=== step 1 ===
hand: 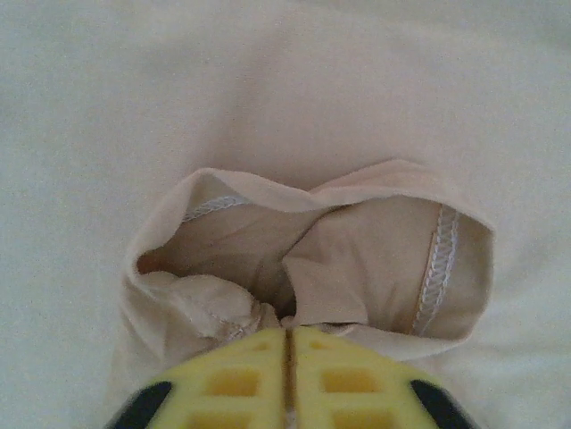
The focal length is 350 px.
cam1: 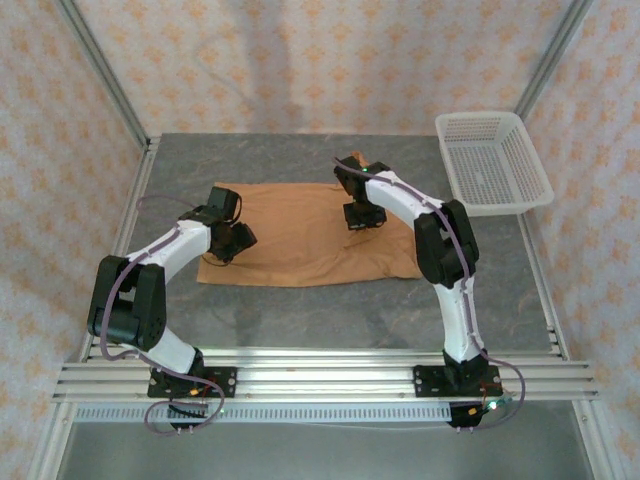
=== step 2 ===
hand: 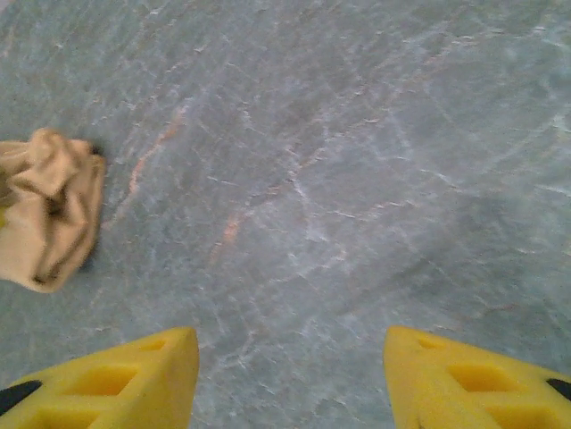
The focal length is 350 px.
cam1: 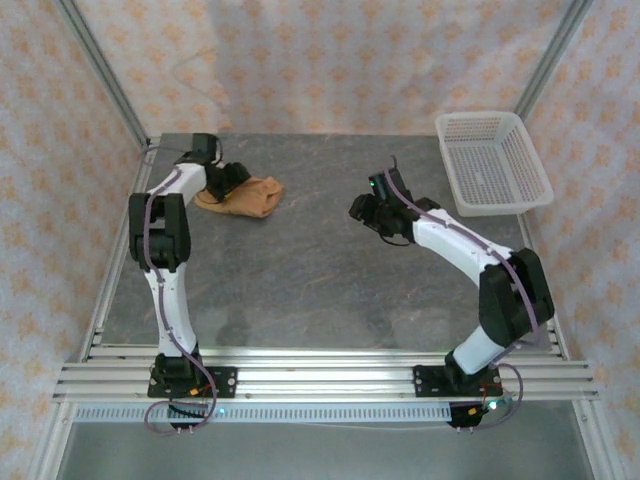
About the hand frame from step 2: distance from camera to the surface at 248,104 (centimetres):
24.2
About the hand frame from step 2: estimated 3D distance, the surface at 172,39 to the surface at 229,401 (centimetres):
28.0
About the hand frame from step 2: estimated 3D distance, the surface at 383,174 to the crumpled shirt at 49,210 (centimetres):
28.7
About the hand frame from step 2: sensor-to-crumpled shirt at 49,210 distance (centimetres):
30.5
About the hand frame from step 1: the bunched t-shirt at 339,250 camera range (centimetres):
10.4
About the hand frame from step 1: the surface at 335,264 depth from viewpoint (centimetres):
10.5
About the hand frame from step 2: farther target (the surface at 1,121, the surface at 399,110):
surface at 1,121
